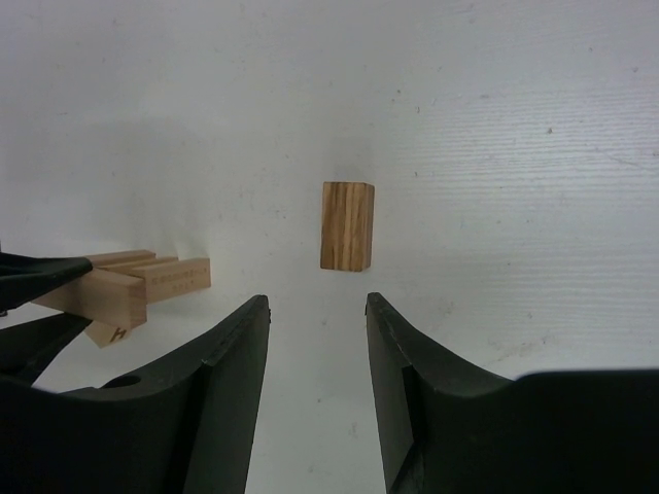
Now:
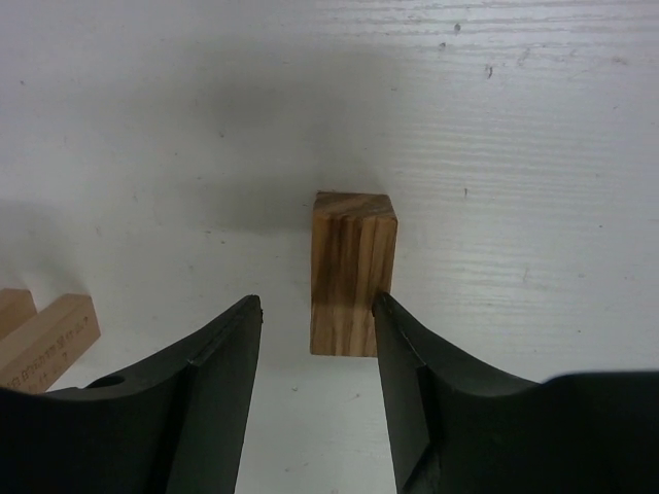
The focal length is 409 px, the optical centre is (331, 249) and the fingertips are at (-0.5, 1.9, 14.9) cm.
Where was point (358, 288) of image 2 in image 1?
[346, 222]
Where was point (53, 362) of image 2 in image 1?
[185, 282]
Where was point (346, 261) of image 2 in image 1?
[339, 207]
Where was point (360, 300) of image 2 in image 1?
[347, 230]
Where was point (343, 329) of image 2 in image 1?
[338, 249]
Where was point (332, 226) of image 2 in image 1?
[332, 187]
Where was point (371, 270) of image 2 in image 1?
[352, 211]
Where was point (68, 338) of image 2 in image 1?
[195, 273]
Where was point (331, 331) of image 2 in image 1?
[331, 251]
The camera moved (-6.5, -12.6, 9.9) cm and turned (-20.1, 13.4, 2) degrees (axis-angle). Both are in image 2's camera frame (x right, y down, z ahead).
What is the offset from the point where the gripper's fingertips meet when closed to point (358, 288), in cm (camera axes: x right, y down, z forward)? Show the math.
Match in image 1: (346, 222)
Lens distortion: small
Corrected for the turn = (346, 222) rotated by (20.1, -13.4, -2) degrees = (241, 66)
Parallax in y = 66 - 288 = -222 px
Pixels from centre = 66 - 249 = -183 px
Depth = (focal length * move down - pixels from centre * move ahead) / parallax = (409 * (-12.6) - (-183) * 9.9) / (-222) = (-5153.4 - (-1811.7)) / (-222) = -3341.7 / (-222) = 15.1 cm
Right of the camera = (x - centre x) * depth / focal length = (358 - 331) * 15.1 / 409 = 1.0 cm
Down from the camera = (y - centre y) * depth / focal length = (288 - 249) * 15.1 / 409 = 1.4 cm
From the fingertips = (right, down, depth) - fingertips = (1.0, 1.4, 15.1) - (-0.5, 1.9, 14.9) = (1.5, -0.5, 0.2) cm
Would closing now pinch that exact spot? yes
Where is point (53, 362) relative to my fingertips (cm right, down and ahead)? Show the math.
Match in image 1: (185, 282)
Lens distortion: small
Corrected for the turn = (185, 282) rotated by (20.1, -13.4, -2) degrees = (55, 138)
Parallax in y = 138 - 362 = -224 px
Pixels from centre = 138 - 249 = -111 px
Depth = (focal length * move down - pixels from centre * move ahead) / parallax = (409 * (-12.6) - (-111) * 9.9) / (-224) = (-5153.4 - (-1098.9)) / (-224) = -4054.5 / (-224) = 18.1 cm
Right of the camera ~ -12.5 cm
Down from the camera ~ 5.1 cm
From the fingertips = (right, down, depth) - fingertips = (-12.5, 5.1, 18.1) - (-0.5, 1.9, 14.9) = (-12.0, 3.2, 3.2) cm
Would closing now pinch that exact spot? no
